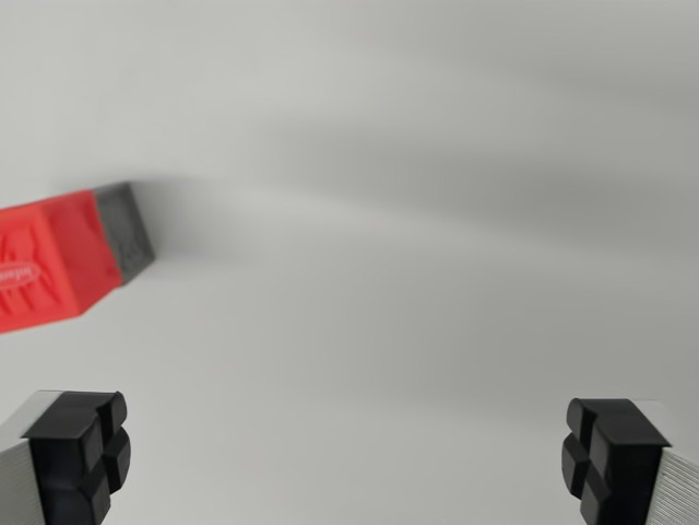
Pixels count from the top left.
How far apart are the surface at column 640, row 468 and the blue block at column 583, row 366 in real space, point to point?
I don't see any blue block in this image.
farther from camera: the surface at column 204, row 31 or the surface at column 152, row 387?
The surface at column 152, row 387, I'd say.
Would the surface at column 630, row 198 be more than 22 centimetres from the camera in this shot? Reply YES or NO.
YES.
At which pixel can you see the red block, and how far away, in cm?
column 55, row 268, 25.3 centimetres
